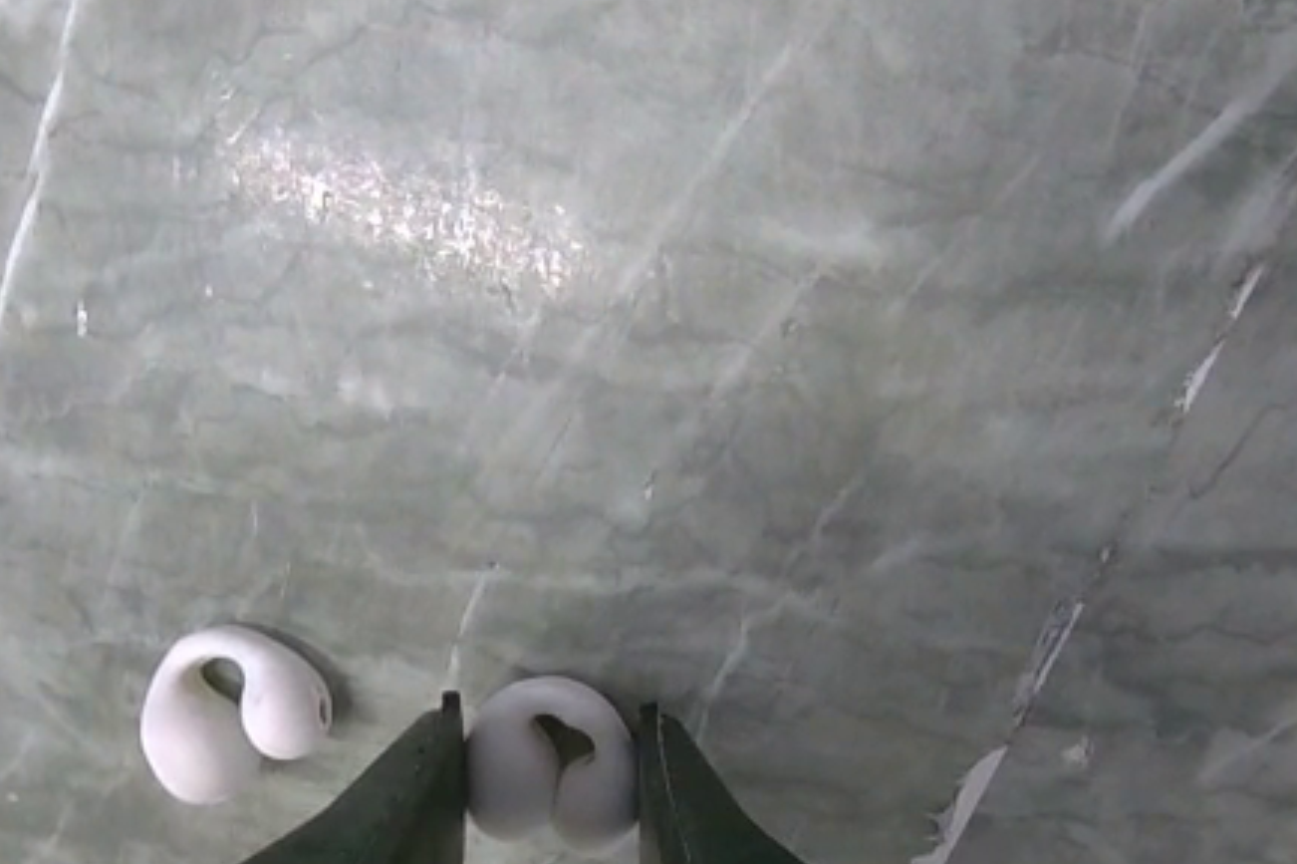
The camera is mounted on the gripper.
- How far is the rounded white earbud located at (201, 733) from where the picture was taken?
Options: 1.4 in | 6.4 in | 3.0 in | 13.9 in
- 6.4 in
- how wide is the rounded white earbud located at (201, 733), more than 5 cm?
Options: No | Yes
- No
